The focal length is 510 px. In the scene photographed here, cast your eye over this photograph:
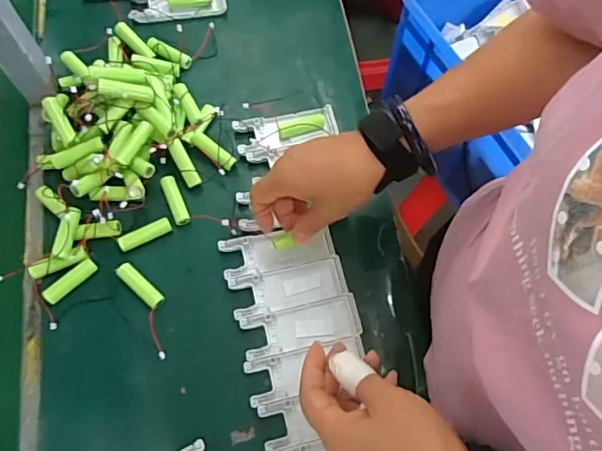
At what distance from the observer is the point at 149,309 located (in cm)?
47.1

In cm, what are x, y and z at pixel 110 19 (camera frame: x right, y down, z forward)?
(-21.6, -23.5, 60.3)

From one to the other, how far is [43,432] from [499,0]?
2.815 feet

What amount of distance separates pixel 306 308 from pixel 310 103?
222 mm

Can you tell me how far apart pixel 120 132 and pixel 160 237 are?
0.350 feet

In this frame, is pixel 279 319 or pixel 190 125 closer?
pixel 279 319

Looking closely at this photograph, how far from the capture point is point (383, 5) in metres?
1.568

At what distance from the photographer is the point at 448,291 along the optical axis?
40.2 centimetres

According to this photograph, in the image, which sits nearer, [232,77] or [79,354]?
[79,354]

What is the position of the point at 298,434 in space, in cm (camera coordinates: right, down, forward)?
(-0.1, 17.8, 42.8)

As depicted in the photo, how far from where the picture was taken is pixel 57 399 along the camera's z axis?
440 millimetres

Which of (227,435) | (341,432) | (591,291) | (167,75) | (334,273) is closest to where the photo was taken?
(591,291)

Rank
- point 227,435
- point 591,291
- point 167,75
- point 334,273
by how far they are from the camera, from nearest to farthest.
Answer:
point 591,291, point 227,435, point 334,273, point 167,75

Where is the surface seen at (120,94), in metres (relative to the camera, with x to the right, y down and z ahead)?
(-0.168, -0.123, 0.494)

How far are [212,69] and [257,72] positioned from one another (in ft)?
0.165

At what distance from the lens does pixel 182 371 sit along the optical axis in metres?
0.454

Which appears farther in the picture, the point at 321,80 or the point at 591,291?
the point at 321,80

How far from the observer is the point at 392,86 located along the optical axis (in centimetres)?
82.9

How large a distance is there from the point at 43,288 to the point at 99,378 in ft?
0.317

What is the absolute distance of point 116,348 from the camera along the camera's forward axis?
45.9cm

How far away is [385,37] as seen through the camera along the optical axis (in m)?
1.859

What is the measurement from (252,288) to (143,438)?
0.506ft

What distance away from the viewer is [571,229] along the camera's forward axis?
0.198 metres
